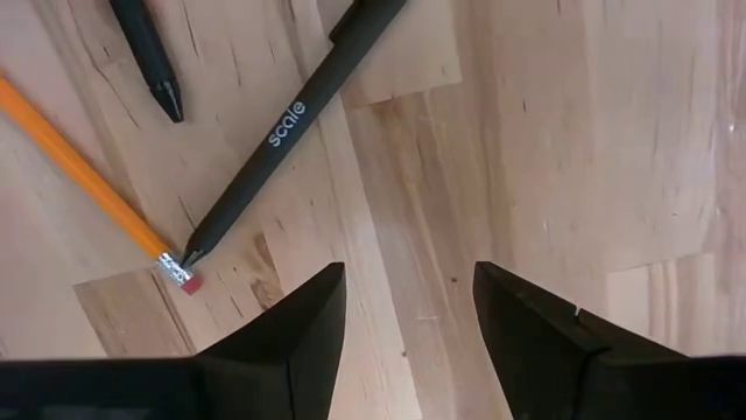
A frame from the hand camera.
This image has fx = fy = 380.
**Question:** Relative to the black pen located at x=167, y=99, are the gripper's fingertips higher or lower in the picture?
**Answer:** lower

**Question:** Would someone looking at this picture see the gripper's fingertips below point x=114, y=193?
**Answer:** yes

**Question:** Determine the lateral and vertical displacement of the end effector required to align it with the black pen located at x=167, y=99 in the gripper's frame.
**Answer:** left: 8.4 cm and up: 4.6 cm

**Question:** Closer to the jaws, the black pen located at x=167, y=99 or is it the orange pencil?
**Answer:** the black pen

